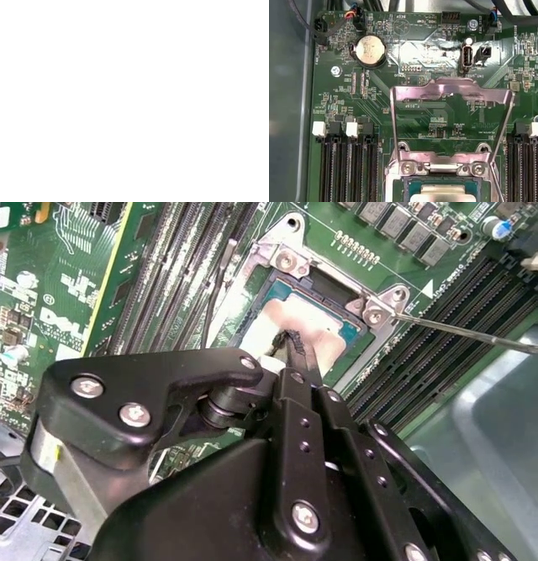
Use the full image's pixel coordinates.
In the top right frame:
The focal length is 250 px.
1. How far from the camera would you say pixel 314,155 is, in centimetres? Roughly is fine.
17 centimetres
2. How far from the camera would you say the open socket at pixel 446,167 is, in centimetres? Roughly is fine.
16 centimetres
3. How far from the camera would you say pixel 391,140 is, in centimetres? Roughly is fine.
17 centimetres
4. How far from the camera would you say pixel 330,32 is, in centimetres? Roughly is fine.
17 centimetres
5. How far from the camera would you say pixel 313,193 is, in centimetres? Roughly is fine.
17 centimetres
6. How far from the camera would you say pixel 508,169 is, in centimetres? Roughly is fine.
16 centimetres
